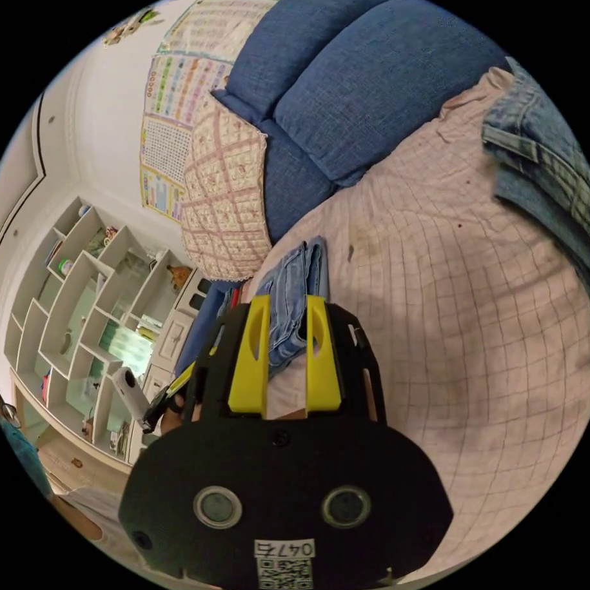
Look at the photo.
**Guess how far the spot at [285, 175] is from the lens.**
54.6 cm

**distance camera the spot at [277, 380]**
32.7 cm

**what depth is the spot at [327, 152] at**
41.7 cm

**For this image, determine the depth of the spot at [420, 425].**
11.4 cm

